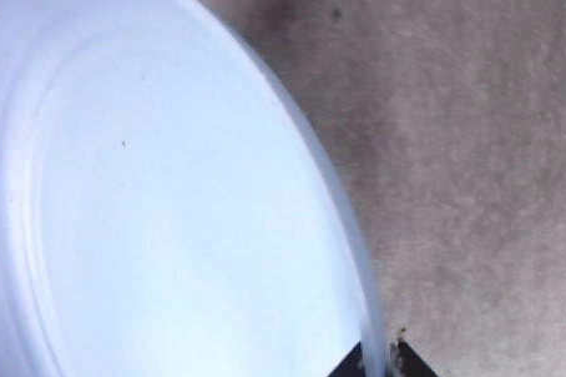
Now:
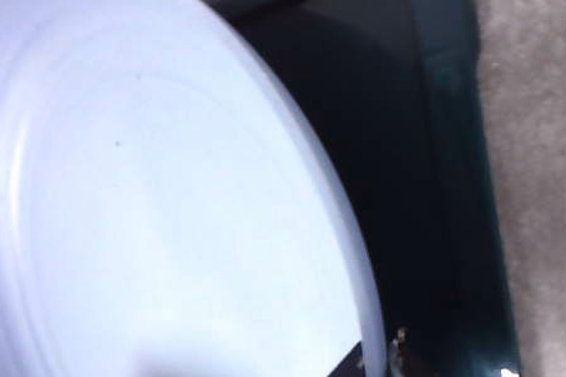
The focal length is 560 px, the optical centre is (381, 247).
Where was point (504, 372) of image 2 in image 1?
out of view
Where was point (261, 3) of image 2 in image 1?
out of view
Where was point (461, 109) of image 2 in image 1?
out of view
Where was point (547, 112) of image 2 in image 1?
out of view
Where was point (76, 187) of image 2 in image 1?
out of view
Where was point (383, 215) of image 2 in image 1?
out of view
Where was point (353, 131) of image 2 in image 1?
out of view
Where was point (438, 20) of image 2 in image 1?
out of view
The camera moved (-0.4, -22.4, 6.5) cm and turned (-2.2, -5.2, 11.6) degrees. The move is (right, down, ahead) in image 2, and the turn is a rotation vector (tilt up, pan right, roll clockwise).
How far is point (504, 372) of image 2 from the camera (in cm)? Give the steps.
Match in image 1: out of view, so can't triangulate
Estimated depth ≈ 14.3 cm
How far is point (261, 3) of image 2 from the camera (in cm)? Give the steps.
Match in image 1: out of view, so can't triangulate
Estimated depth ≈ 15.7 cm
